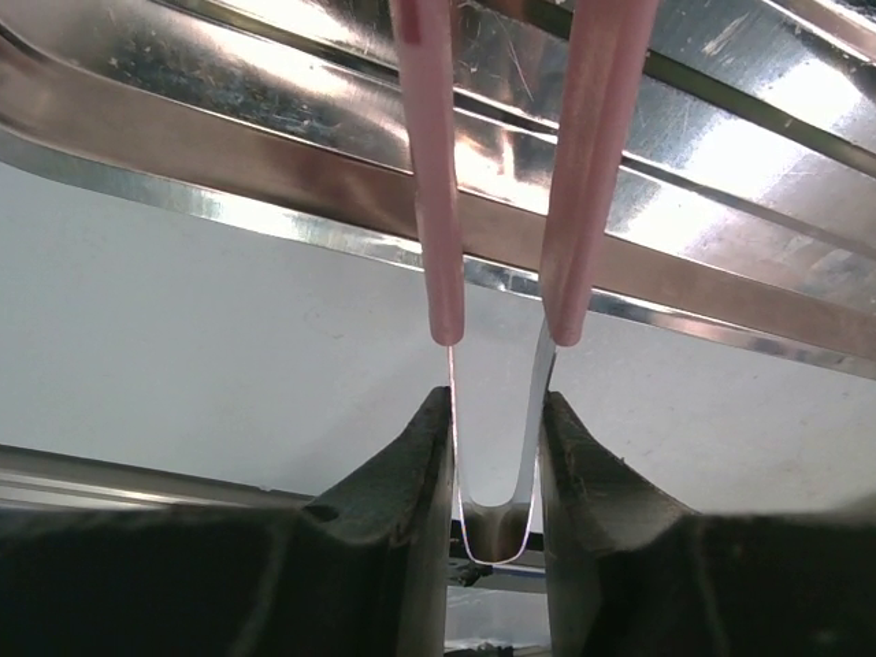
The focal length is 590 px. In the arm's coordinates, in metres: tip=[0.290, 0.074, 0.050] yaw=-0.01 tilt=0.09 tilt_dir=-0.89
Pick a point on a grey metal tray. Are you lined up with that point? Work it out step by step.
Grey metal tray: at (847, 222)
Where the gripper would land: (496, 296)
Gap right in the image ≈ 0.098 m
Gap up in the image ≈ 0.018 m
Image right, in the arm's axes = (cos(yaw), sin(yaw)) = (cos(-0.01), sin(-0.01)) = (1.000, -0.010)
Image up, in the arm's axes = (-sin(yaw), cos(yaw)) = (0.010, 1.000)
Move = gap right × image right + gap up × image up = 0.098 × (1.000, -0.010) + 0.018 × (0.010, 1.000) = (0.098, 0.017) m
Target = tip + move = (0.290, 0.074) + (0.098, 0.017) = (0.388, 0.091) m
Length of the move = √(0.098² + 0.017²) = 0.099 m
Lined up (within 0.02 m)? 0.099 ≥ 0.02, so no
